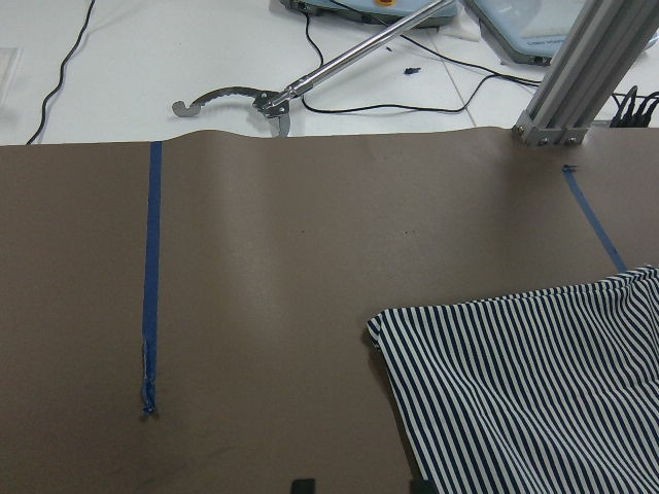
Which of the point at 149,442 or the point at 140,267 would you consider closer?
the point at 149,442

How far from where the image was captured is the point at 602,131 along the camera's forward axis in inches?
20.98

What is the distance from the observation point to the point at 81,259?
0.367 m

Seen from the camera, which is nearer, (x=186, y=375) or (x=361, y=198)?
(x=186, y=375)

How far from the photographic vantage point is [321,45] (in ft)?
2.455

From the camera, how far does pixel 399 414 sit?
32.9cm

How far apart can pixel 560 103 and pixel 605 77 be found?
0.138 ft

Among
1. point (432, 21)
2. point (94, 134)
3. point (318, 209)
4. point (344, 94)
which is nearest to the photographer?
point (318, 209)

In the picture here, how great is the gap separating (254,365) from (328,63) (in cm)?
46.7

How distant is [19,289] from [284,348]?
7.80 inches

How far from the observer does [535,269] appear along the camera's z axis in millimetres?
415

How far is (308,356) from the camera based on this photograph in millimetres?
345

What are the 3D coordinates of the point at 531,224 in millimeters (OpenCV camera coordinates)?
(187, -23, 444)

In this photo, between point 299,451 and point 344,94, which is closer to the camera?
point 299,451

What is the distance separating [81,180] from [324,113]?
349 millimetres

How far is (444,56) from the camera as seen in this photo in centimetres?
77.5

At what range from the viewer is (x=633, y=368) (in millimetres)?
365

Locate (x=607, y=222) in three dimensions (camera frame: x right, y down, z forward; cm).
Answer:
(26.4, -2.6, 45.6)

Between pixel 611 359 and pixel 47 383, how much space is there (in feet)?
1.339

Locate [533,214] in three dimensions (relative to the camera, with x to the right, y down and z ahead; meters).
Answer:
(0.192, -0.033, 0.450)

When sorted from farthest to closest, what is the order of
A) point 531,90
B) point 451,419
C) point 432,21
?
point 432,21, point 531,90, point 451,419

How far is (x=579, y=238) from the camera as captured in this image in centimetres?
44.1

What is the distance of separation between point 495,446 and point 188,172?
1.080 feet
